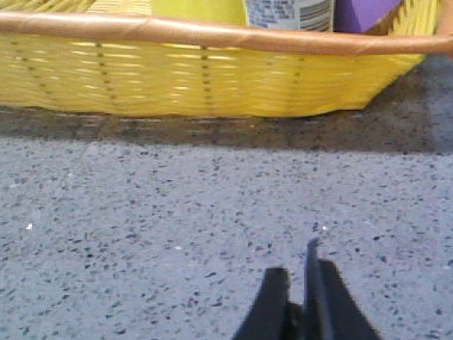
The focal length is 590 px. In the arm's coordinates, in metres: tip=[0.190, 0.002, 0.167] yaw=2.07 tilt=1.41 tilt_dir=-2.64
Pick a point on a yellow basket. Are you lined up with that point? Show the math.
Yellow basket: pixel (33, 17)
Going straight down, the gripper lands: below the picture
Offset right in the picture: about -0.108 m
Offset up in the picture: about 0.152 m
Picture right, in the arm's axes = (cos(yaw), sin(yaw)) = (cos(2.07), sin(2.07)) = (-0.479, 0.878)
Picture up, in the arm's axes = (-sin(yaw), cos(yaw)) = (-0.878, -0.479)
Move = offset right * picture right + offset up * picture up = -0.108 * (-0.479, 0.878) + 0.152 * (-0.878, -0.479) = (-0.082, -0.168) m
New position = tip + move = (0.190, 0.002) + (-0.082, -0.168) = (0.108, -0.166) m
Length of the move = sqrt((-0.082)^2 + (-0.168)^2) = 0.187 m
Lined up (within 0.02 m)? 0.187 >= 0.02, so no
